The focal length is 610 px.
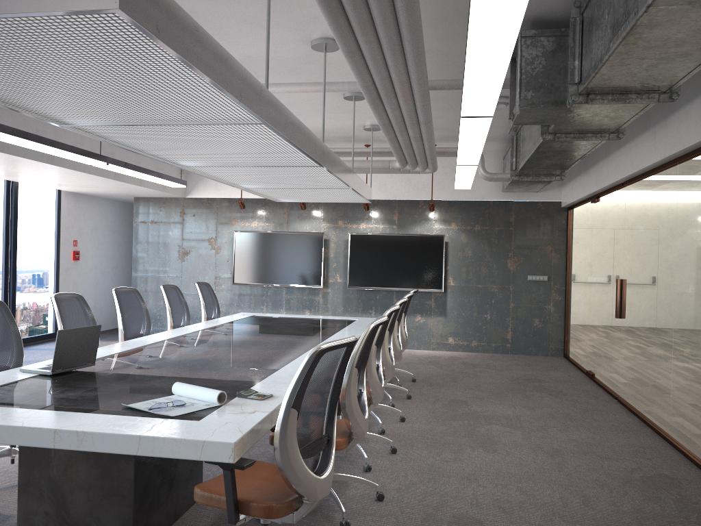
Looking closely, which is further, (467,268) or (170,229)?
(170,229)

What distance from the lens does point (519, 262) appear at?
10011 millimetres

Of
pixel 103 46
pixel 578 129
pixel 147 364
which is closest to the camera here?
pixel 103 46

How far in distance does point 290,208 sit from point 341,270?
1412 millimetres

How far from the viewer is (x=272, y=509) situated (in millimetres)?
2565

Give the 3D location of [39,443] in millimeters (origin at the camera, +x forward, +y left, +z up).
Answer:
(2609, 1337, -775)

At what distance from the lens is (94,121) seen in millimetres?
3736

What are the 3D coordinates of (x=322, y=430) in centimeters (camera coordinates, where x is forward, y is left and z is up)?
(292, 14, -80)

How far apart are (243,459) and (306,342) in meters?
2.91

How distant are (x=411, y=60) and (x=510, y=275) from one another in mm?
6684

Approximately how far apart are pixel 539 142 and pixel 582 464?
9.86ft

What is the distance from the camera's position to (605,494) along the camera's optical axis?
13.2ft

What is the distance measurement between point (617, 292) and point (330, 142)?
4912 millimetres

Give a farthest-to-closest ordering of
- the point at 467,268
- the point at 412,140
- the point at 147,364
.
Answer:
the point at 467,268
the point at 412,140
the point at 147,364

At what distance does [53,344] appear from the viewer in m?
9.82

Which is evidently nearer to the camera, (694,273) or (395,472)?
(395,472)

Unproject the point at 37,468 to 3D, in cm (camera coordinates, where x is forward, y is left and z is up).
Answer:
(302, 156, -102)

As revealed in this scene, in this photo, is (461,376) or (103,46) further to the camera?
(461,376)

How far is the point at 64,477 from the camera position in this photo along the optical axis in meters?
3.00

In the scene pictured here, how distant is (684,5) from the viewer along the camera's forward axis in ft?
8.86

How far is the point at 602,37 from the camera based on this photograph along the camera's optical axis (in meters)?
3.56

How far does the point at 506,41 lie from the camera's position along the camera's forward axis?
2.58 meters

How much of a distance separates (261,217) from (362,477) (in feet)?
23.3
